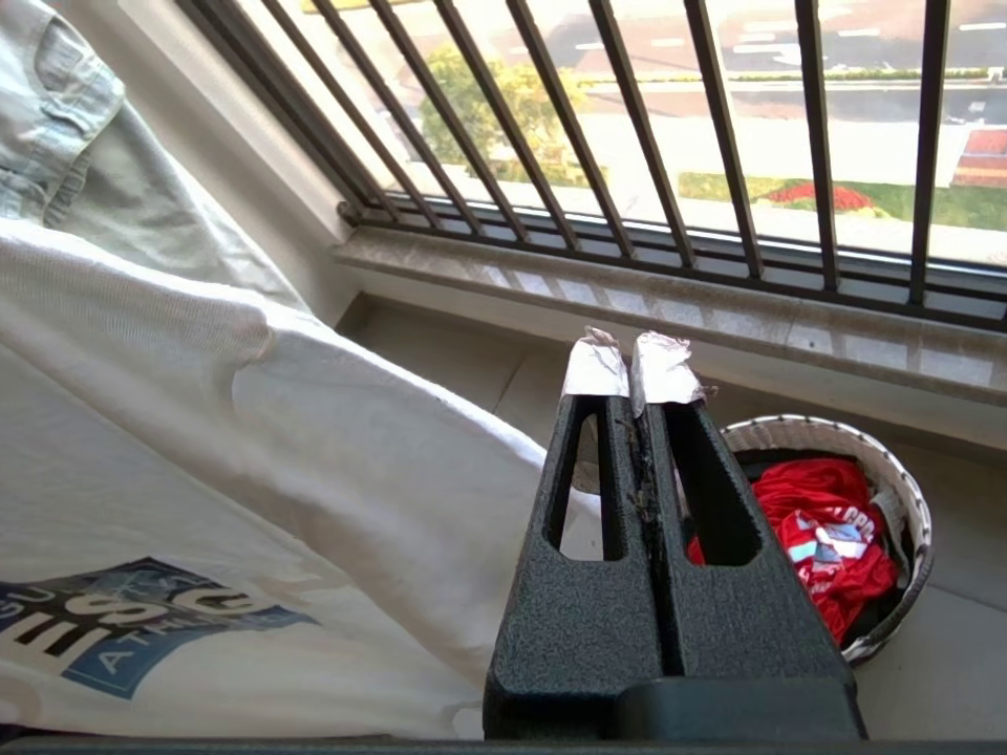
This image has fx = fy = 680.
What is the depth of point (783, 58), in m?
0.910
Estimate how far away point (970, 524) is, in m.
1.108
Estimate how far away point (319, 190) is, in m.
1.605
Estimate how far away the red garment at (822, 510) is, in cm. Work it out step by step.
Real size ≈ 21.4 cm
Edges: (795, 462), (872, 599)
Size in pixels = sqrt((872 - 795)^2 + (599 - 462)^2) = 157 px
Depth = focal length * real size / size in pixels = 680 * 21.4 / 157 = 92.7 cm
